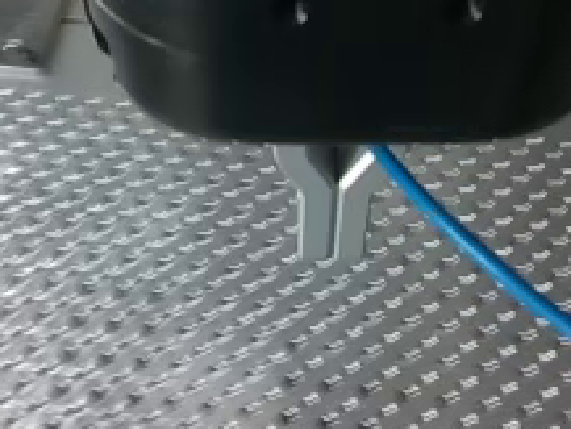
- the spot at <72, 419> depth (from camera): 0.414 meters
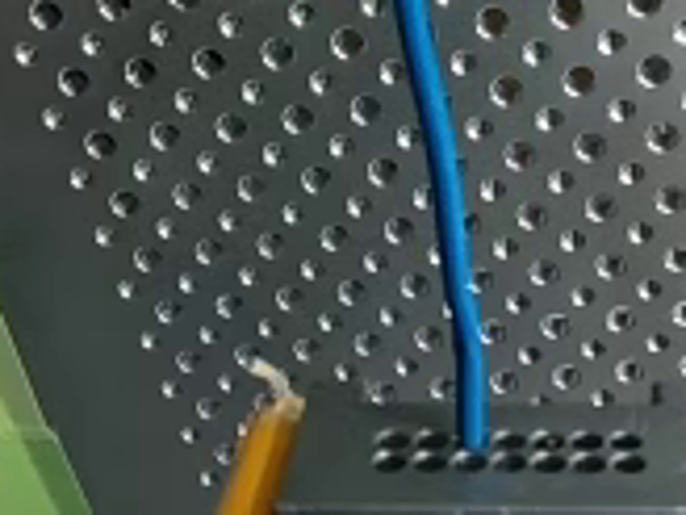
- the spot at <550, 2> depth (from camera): 0.310 meters
